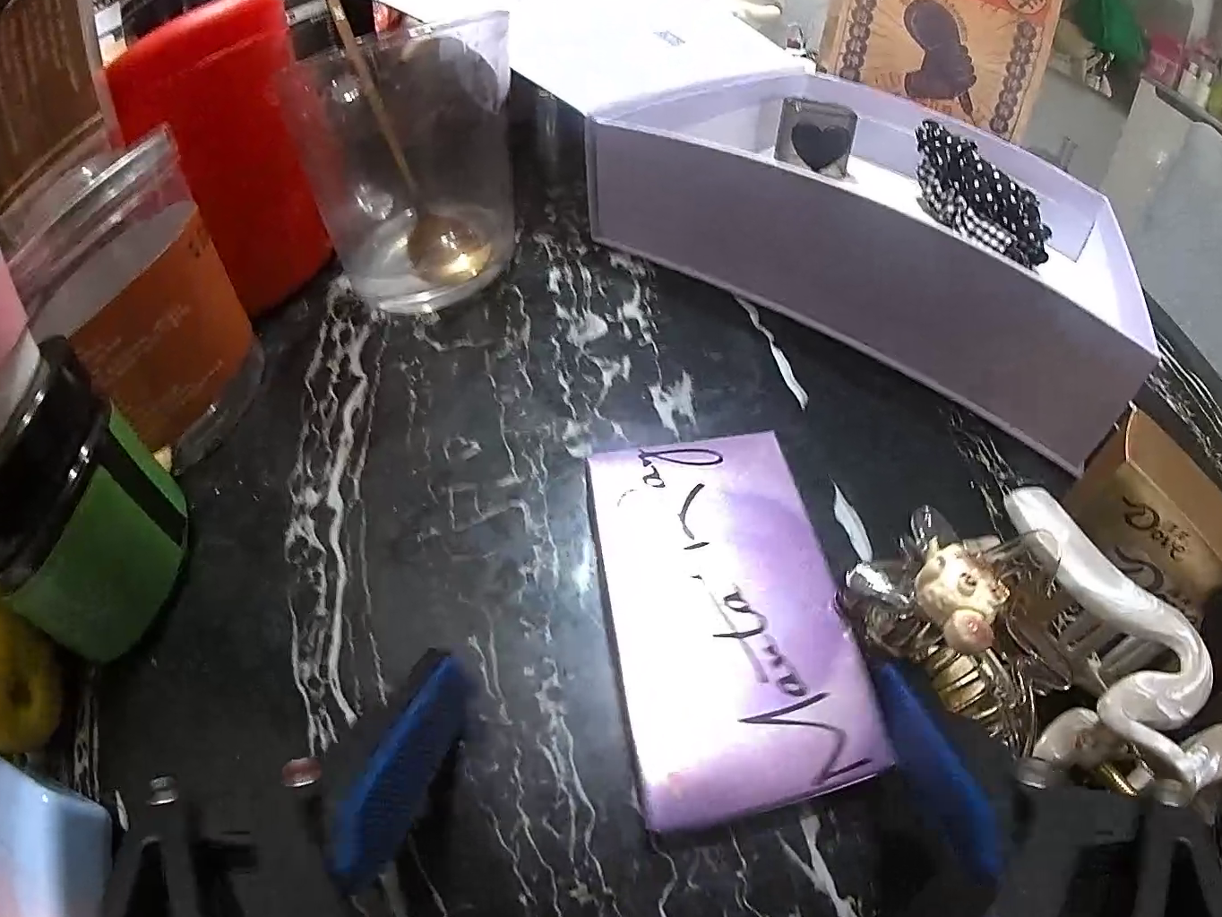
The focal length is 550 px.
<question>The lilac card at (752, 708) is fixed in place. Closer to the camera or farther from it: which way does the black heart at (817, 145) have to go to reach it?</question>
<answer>closer</answer>
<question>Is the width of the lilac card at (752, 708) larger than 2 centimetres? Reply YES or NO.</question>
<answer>YES.</answer>
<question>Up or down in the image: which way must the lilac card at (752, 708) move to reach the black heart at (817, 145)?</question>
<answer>up</answer>
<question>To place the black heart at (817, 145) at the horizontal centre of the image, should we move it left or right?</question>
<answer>left</answer>
